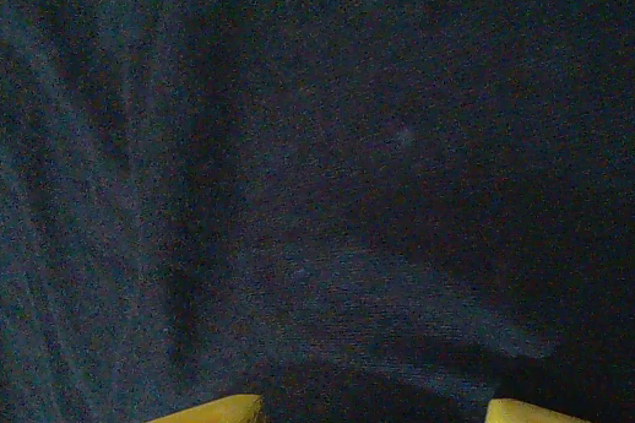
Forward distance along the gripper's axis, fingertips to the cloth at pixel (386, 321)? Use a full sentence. The forward offset of the cloth at pixel (386, 321) from the gripper's fingertips along the gripper's pointing direction is 0.013 meters.
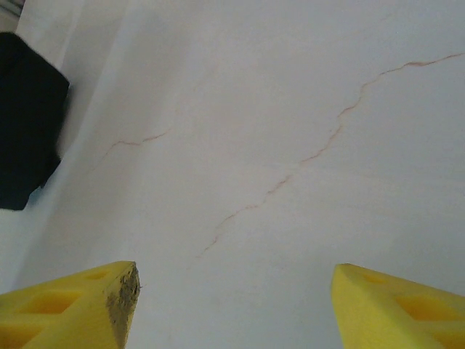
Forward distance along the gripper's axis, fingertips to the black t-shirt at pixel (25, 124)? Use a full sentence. The forward offset of the black t-shirt at pixel (25, 124) from the gripper's fingertips along the gripper's pointing direction is 0.232 meters.
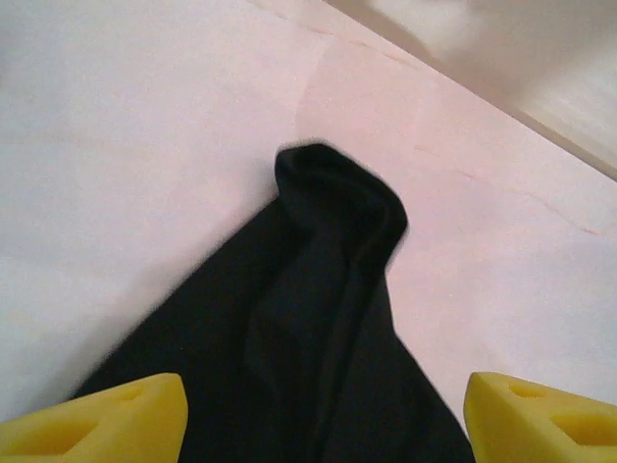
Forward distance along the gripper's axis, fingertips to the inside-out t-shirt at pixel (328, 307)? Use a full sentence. The forward offset of the inside-out t-shirt at pixel (328, 307) from the gripper's fingertips along the gripper's pointing direction is 0.084 meters.
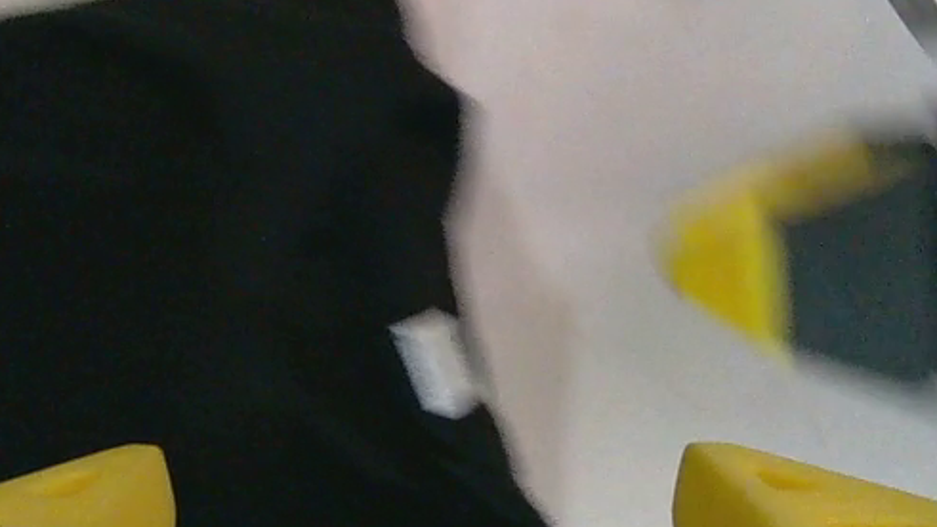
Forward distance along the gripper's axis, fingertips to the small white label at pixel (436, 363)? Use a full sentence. The forward offset of the small white label at pixel (436, 363) from the gripper's fingertips along the gripper's pointing direction is 0.111 meters.
